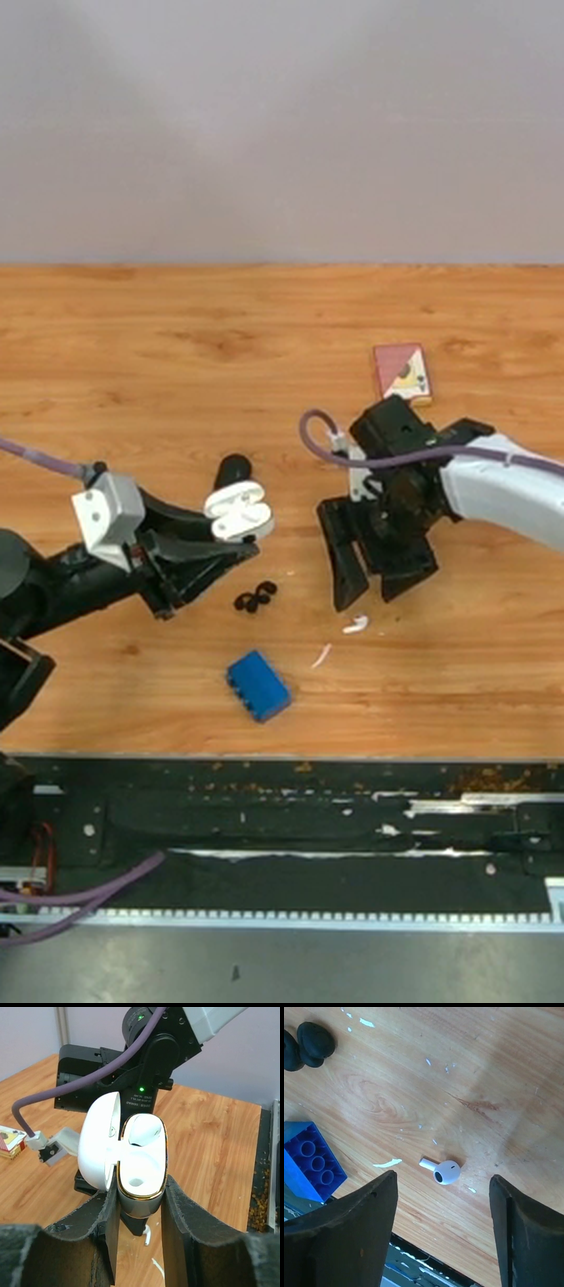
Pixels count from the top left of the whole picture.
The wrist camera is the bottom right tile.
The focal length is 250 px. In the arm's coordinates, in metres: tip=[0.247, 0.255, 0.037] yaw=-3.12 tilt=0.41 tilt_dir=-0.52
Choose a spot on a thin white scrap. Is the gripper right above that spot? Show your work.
Thin white scrap: pixel (388, 1164)
Spot straight below the gripper: (456, 1152)
Error right in the picture ≈ -0.059 m
Error up in the picture ≈ -0.030 m
Picture right, in the arm's axes = (cos(yaw), sin(yaw)) = (cos(-3.12), sin(-3.12)) = (-1.000, -0.022)
Picture up, in the arm's axes = (-sin(yaw), cos(yaw)) = (0.022, -1.000)
Move = error right · picture right + error up · picture up = -0.059 · (-1.000, -0.022) + (-0.030) · (0.022, -1.000) = (0.058, 0.031) m
New position = tip + move = (0.247, 0.255) + (0.058, 0.031) = (0.305, 0.286) m
Distance to move = √(0.058² + 0.031²) = 0.066 m
Lined up (within 0.02 m)? 0.066 ≥ 0.02, so no
